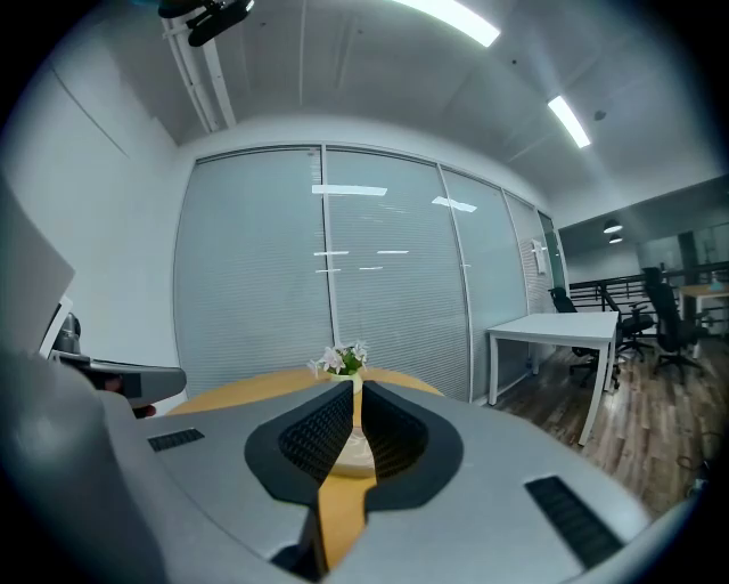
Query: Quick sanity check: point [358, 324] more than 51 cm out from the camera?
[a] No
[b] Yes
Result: [b] Yes
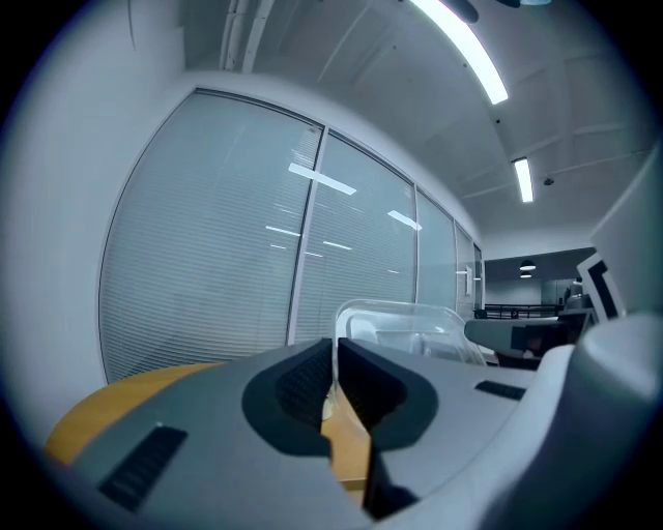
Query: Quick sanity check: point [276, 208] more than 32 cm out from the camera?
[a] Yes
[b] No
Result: [a] Yes
